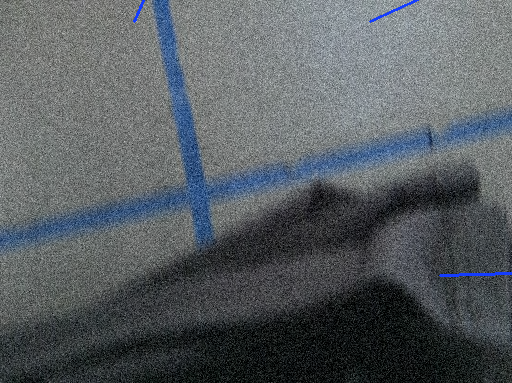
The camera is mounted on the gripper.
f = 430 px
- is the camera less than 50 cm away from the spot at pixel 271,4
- yes
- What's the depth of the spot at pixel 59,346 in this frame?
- Roughly 21.0 cm from the viewpoint.
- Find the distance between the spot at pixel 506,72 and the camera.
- That's 23.2 cm.
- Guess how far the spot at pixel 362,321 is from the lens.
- It's about 19.9 cm away.
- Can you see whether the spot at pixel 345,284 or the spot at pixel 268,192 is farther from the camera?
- Farther: the spot at pixel 268,192
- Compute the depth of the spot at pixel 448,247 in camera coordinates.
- Depth: 19.8 cm.
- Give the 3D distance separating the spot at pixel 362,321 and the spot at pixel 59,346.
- It's about 14.3 cm.
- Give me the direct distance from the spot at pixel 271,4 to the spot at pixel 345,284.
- About 17.2 cm apart.
